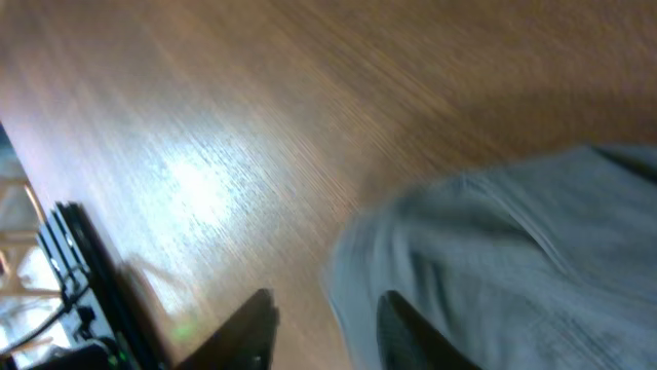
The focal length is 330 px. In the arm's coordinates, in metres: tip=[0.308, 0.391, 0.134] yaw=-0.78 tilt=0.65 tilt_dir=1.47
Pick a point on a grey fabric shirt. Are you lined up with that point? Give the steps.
Grey fabric shirt: at (511, 247)
Where the gripper would land if lowered straight down: (417, 248)
Offset right in the image ≈ 0.056 m
Offset up in the image ≈ 0.003 m
Image right, in the arm's axes = (cos(yaw), sin(yaw)) = (cos(-0.78), sin(-0.78)) = (0.711, -0.703)
Image up, in the arm's axes = (-sin(yaw), cos(yaw)) = (0.703, 0.711)
Move = offset right * image right + offset up * image up = 0.056 * (0.711, -0.703) + 0.003 * (0.703, 0.711) = (0.042, -0.037) m
New position = tip + move = (0.308, 0.391) + (0.042, -0.037) = (0.350, 0.354) m
Distance to move = sqrt(0.042^2 + (-0.037)^2) = 0.056 m
Lined up (within 0.02 m)? 0.056 >= 0.02, so no
